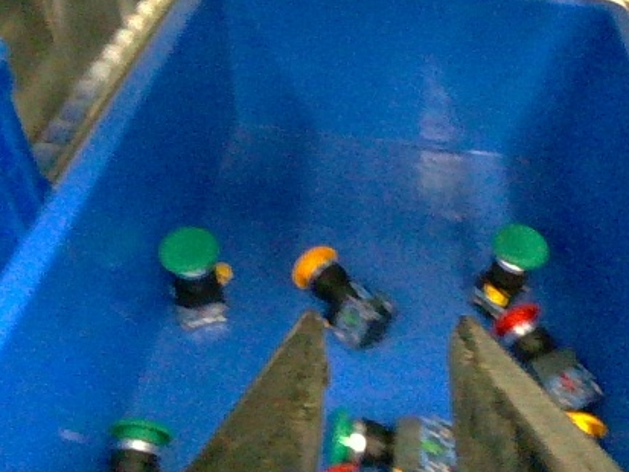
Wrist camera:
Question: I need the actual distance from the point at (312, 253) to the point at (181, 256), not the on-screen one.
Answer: 10.8 centimeters

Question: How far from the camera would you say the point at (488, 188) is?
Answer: 58.1 centimeters

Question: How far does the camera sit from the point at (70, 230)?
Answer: 30.0 centimeters

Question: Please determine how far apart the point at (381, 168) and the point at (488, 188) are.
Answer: 10.5 centimeters

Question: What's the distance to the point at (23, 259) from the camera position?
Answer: 28.0 centimeters

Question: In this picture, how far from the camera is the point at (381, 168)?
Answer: 59.5 centimeters

